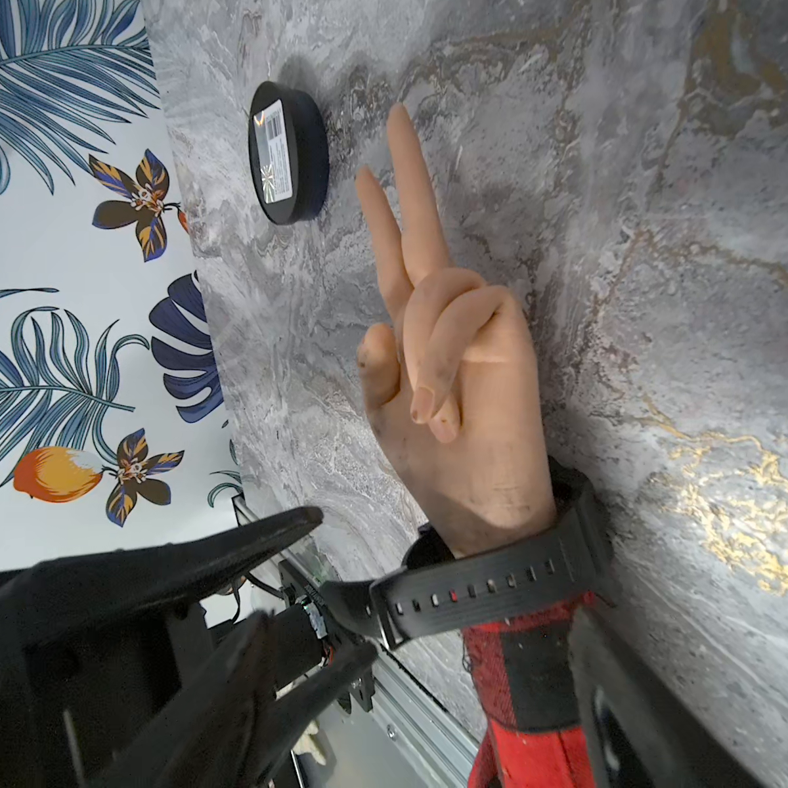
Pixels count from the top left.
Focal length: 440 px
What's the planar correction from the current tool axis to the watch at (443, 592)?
0.5 centimetres to the right; 4.6 centimetres down

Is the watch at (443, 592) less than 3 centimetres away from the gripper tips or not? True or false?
False

